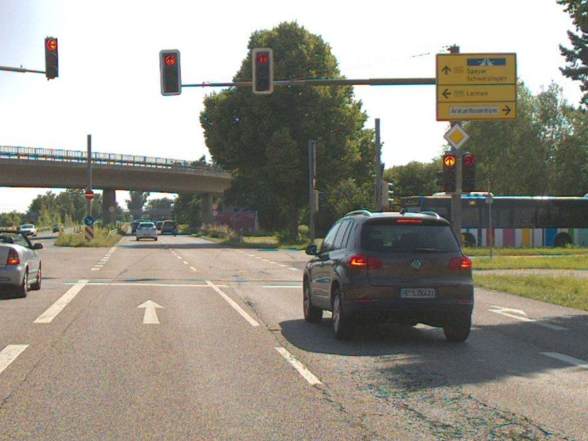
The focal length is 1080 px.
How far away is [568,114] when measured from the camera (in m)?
71.0

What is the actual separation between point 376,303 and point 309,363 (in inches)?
86.2

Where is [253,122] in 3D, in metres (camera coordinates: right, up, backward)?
(-2.78, 6.43, -74.70)

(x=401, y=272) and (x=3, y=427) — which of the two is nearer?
(x=3, y=427)

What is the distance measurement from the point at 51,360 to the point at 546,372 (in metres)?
5.30

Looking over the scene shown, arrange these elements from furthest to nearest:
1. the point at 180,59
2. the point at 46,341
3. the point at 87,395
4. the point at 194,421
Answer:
the point at 180,59, the point at 46,341, the point at 87,395, the point at 194,421

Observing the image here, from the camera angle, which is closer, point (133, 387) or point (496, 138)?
point (133, 387)

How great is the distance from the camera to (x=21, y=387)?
968 cm

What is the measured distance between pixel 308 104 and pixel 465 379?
6346 cm

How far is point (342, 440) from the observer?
776 cm

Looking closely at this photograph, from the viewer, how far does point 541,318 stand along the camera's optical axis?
61.2ft

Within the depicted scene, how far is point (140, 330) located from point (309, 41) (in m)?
62.6

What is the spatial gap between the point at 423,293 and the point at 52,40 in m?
20.6

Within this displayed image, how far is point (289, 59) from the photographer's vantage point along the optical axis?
7434 centimetres

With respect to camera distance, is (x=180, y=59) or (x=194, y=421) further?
(x=180, y=59)

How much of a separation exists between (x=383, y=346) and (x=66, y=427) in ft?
21.4

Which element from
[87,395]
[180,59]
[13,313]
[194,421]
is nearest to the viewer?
[194,421]

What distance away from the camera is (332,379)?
1071 centimetres

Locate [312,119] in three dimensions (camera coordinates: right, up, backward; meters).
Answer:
(1.21, 6.53, -73.97)

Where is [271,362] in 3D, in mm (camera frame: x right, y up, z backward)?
(-247, -1487, -11938)

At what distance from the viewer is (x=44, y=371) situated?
35.6 feet

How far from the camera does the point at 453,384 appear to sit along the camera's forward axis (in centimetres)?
1070

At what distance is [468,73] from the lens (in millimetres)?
34553
